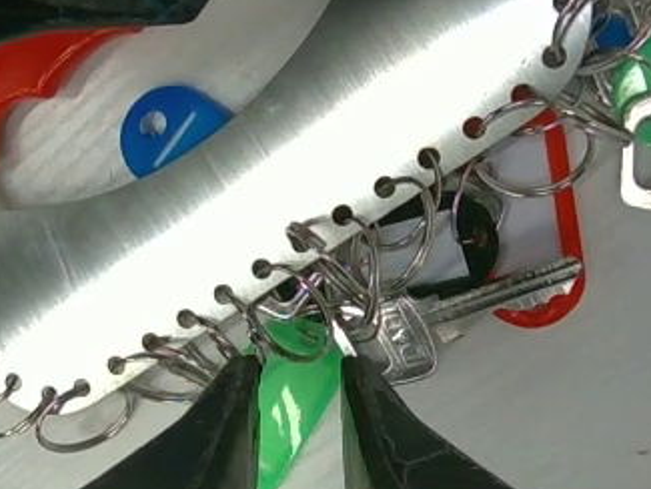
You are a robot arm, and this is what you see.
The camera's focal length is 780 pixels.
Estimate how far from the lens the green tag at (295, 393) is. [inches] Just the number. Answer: 6.9
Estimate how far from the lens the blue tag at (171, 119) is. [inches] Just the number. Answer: 6.5
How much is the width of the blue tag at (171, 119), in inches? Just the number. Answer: 0.6
